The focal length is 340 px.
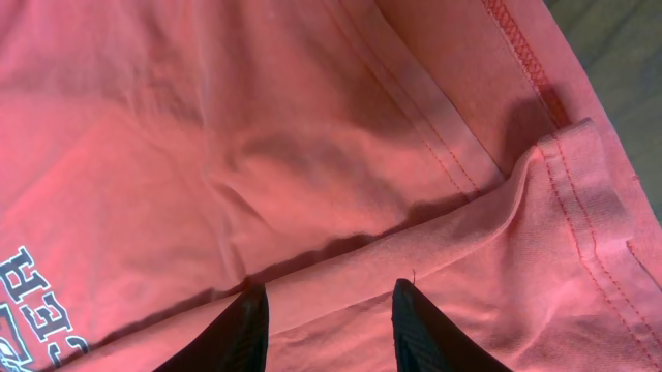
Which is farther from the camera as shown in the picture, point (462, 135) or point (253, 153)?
point (253, 153)

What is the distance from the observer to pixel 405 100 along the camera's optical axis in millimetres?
155

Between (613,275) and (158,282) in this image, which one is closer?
(613,275)

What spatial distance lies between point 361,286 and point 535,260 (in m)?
0.082

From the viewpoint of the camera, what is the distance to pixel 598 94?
132 mm

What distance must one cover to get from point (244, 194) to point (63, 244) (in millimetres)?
159

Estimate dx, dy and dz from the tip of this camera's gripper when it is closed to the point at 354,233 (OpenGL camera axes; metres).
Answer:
(0.014, 0.009, -0.082)

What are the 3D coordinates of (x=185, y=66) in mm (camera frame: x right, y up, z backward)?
(-78, 65, -184)

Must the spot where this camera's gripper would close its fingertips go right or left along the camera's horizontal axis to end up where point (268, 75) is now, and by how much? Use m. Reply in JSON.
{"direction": "left", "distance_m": 0.030}

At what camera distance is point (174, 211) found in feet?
0.684

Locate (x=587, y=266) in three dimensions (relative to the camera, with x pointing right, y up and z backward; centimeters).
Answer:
(11.1, -3.5, -14.3)

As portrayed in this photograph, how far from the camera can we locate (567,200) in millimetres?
139

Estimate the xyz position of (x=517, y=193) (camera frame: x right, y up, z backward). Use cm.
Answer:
(8.1, -0.4, -14.3)

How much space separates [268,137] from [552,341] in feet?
0.560

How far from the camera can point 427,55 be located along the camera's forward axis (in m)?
0.148

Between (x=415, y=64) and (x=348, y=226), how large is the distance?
0.085 m

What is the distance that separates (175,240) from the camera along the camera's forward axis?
21.2 centimetres

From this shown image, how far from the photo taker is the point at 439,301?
16.8 centimetres

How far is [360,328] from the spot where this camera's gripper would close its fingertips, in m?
0.102

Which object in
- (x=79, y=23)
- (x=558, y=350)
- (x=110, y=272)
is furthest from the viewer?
(x=110, y=272)

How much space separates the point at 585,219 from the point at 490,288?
0.166 ft

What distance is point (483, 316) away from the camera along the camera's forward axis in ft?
0.535

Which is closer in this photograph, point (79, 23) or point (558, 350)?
point (558, 350)

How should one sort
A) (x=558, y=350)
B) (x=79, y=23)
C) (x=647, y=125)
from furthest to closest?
(x=79, y=23) → (x=558, y=350) → (x=647, y=125)

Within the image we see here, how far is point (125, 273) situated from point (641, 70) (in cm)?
29.7

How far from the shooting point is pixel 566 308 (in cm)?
15.2

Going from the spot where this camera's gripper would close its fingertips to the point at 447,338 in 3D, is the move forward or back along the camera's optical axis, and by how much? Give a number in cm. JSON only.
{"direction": "back", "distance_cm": 3.2}
